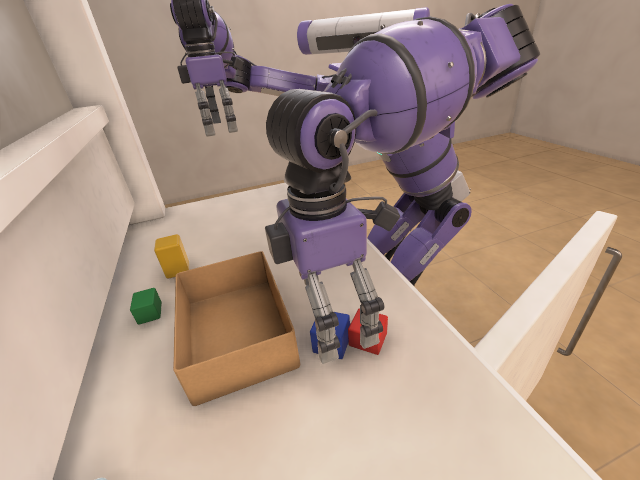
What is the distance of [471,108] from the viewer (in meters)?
4.029

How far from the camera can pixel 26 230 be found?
15.35 inches

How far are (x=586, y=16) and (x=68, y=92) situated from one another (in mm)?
4600

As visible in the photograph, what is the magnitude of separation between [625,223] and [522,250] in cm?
90.3

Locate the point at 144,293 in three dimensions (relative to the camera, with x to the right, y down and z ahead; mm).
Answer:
(-327, 100, 599)

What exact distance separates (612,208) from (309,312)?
3.076 meters

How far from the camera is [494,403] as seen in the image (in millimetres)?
417

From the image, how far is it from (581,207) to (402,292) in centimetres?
281.5

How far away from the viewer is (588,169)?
3200 millimetres

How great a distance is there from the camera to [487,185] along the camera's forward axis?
3075 millimetres

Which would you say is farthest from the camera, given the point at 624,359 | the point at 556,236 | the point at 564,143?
the point at 564,143

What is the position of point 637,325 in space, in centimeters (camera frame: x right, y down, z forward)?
(157.9, 42.5, 159.7)

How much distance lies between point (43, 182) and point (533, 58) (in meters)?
0.663

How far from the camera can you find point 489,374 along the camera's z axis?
0.451 metres

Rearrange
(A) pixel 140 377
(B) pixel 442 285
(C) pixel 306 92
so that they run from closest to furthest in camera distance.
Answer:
(C) pixel 306 92 < (A) pixel 140 377 < (B) pixel 442 285

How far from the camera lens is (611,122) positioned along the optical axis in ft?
10.857

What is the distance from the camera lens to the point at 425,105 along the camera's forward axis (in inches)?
11.92

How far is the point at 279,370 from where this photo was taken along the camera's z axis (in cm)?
46.9

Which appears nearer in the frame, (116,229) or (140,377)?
(140,377)

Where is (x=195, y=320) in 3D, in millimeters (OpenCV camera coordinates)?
(-225, 145, 580)

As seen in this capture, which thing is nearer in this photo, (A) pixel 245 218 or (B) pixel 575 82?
(A) pixel 245 218

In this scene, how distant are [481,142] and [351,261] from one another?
177.89 inches

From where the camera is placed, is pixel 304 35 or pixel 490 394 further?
pixel 304 35
